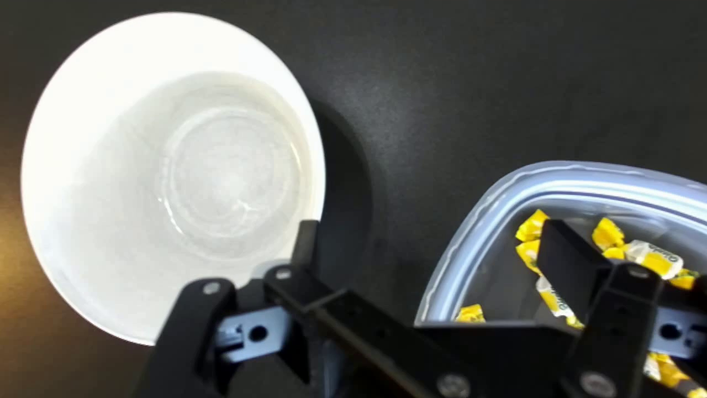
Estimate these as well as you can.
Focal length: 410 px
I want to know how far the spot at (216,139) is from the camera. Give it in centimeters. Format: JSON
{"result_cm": 26.2}
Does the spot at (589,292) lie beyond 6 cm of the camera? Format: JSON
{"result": true}
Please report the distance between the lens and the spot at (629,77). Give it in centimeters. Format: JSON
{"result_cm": 22.5}
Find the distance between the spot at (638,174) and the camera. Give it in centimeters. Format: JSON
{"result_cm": 17.5}
